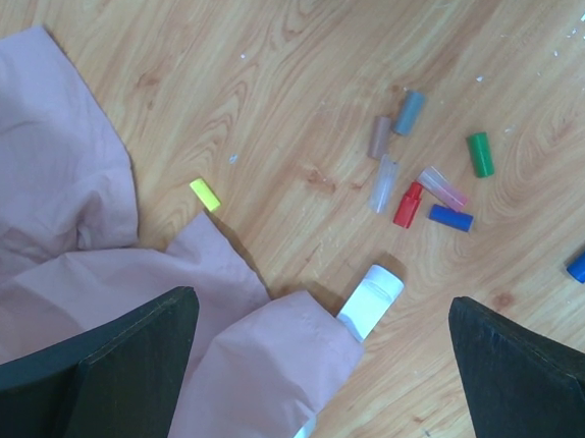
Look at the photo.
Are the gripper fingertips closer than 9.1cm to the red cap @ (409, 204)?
no
